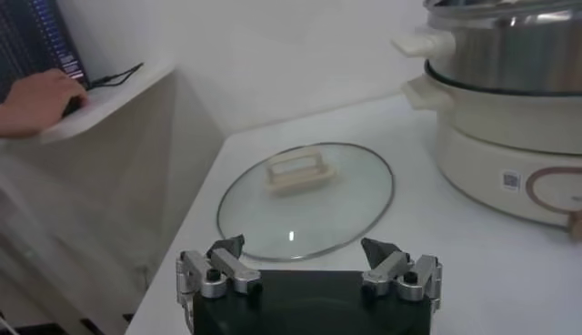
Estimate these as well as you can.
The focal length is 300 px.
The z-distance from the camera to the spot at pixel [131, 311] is one thousand two hundred thirty-six millimetres.
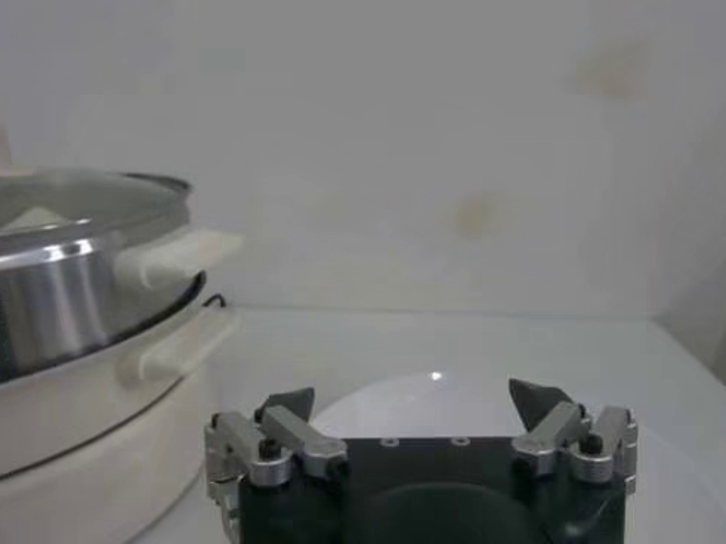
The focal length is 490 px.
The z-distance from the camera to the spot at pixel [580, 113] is five hundred eighty-three millimetres.
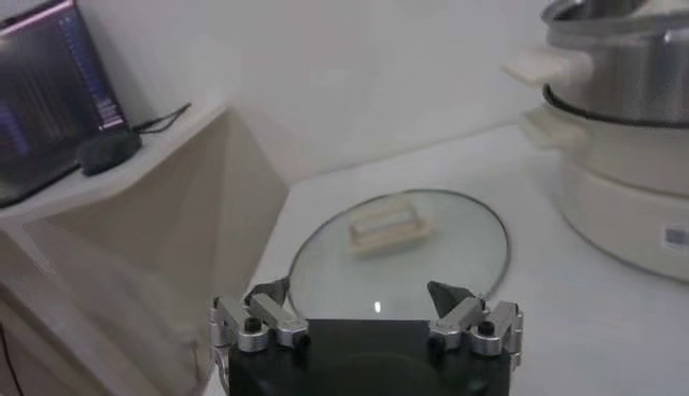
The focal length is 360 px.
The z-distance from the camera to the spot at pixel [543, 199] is four hundred forty-three millimetres.
